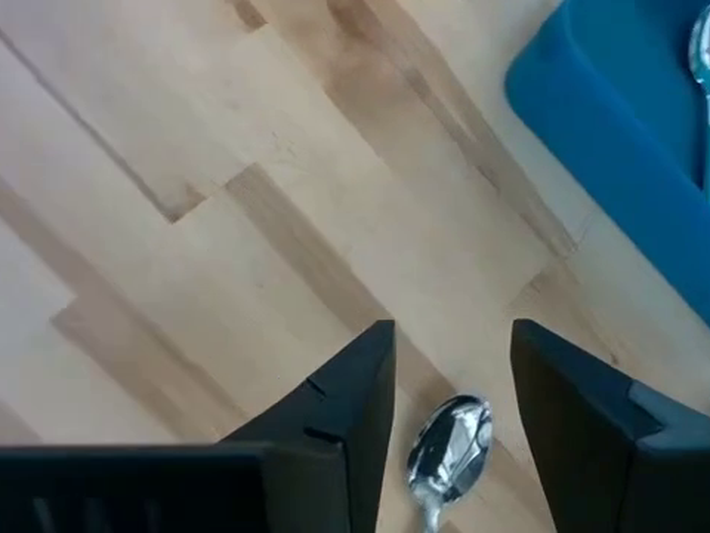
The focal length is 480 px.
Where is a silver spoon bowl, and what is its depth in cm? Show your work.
Pixel: (451, 443)
Opposite edges: (414, 443), (476, 479)
Apparent span = sqrt((476 - 414)^2 + (479 - 443)^2) = 72 px
Real span: about 3.3 cm
Depth = focal length * real span / apparent span = 480 * 3.3 / 72 = 22.0 cm
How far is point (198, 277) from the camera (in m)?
0.201
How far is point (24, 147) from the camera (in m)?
0.183
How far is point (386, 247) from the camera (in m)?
0.226
